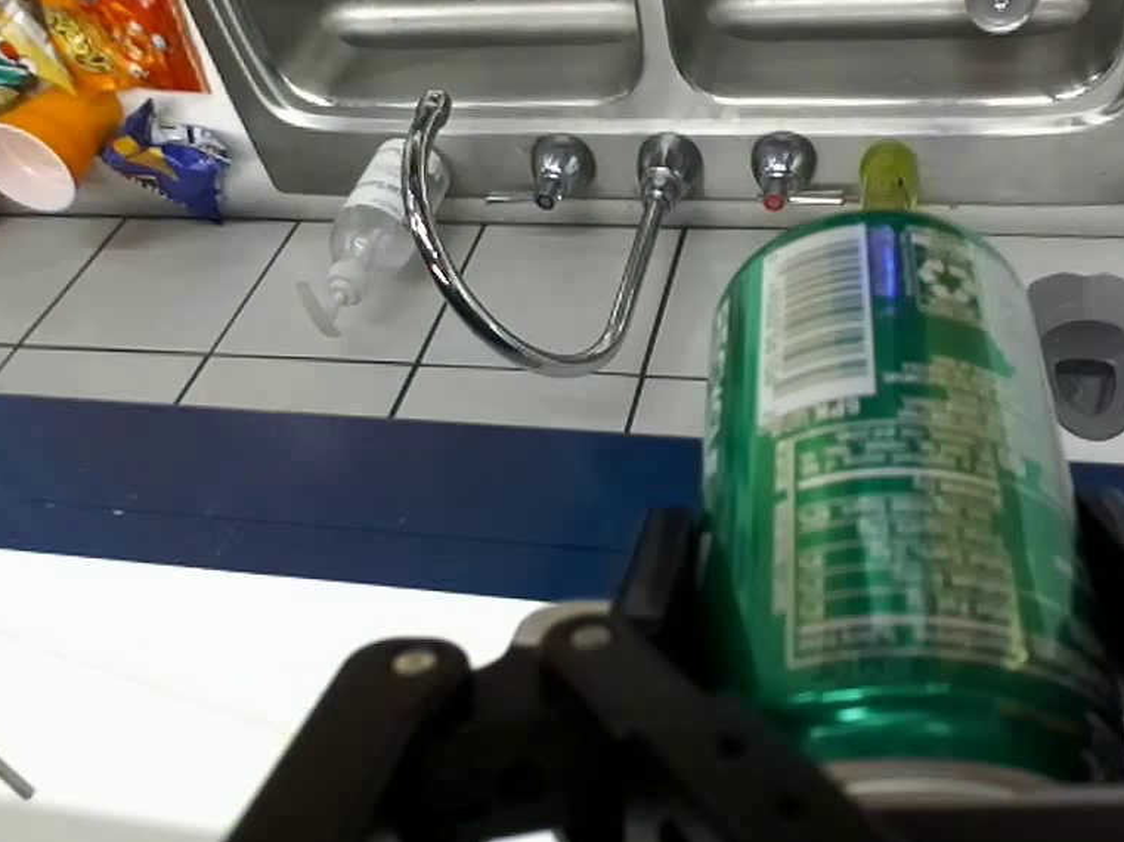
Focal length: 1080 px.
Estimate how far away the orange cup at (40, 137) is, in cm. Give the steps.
True span ≈ 11.7 cm
Opposite edges: (5, 194), (69, 91)
Span in pixels = √((69 − 5)² + (194 − 91)²) = 121 px
Depth = focal length × true span / span in pixels = 1080 × 11.7 / 121 = 104.4 cm
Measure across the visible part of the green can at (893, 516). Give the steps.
True span ≈ 5.0 cm
Opposite edges: (706, 557), (1068, 478)
Span in pixels = √((1068 − 706)² + (557 − 478)²) = 371 px
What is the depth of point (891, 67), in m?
0.926
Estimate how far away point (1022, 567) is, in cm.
12.9
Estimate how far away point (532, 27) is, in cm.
99.7
